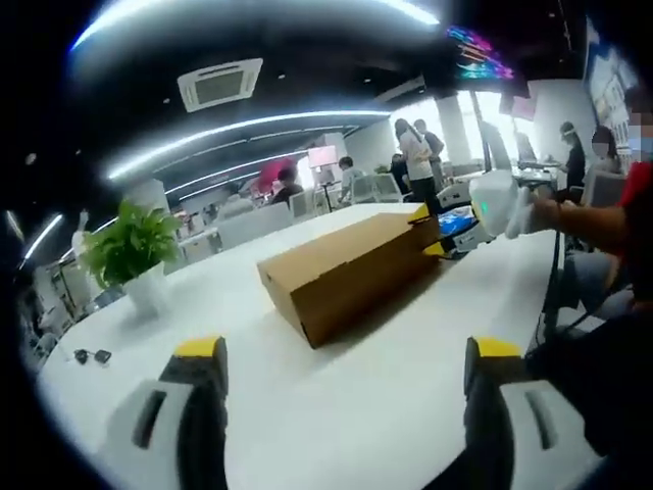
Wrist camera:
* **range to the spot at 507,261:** 0.3 m
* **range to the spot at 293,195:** 2.8 m
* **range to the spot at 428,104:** 3.9 m
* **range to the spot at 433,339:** 0.2 m
